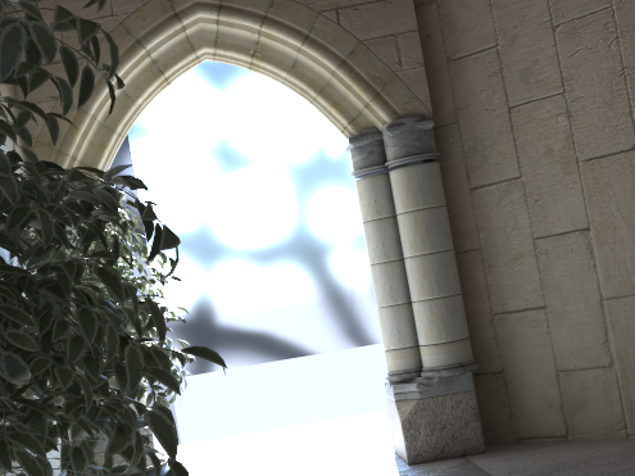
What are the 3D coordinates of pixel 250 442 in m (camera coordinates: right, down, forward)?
(-0.48, 1.48, 8.16)

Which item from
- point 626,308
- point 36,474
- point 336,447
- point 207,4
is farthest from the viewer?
point 336,447

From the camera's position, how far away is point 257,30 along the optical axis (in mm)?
6066

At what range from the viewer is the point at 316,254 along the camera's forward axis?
781cm

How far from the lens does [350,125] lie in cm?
615

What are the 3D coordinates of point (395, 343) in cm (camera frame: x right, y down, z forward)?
(41, 56, 608)

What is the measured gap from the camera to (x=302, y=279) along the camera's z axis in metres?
7.79

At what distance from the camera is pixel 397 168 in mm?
6003

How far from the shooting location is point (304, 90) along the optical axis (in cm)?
619

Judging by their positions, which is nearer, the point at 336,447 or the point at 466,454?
the point at 466,454

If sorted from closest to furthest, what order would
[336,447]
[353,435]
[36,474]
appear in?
[36,474]
[336,447]
[353,435]

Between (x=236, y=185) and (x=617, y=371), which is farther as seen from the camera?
(x=236, y=185)

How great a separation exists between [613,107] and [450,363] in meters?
1.47

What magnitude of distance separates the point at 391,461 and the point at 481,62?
7.02ft

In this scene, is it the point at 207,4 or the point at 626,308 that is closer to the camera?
the point at 626,308

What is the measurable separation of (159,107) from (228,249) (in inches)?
42.9

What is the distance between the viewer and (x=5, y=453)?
1.34 metres

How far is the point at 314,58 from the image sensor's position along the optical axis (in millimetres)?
6073

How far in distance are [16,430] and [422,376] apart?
4691mm

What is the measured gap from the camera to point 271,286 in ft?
25.5

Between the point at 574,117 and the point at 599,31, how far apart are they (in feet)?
1.36

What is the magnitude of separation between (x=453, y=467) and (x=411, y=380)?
0.62 meters

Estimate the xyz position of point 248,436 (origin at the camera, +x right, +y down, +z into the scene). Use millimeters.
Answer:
(-522, 1508, 8547)
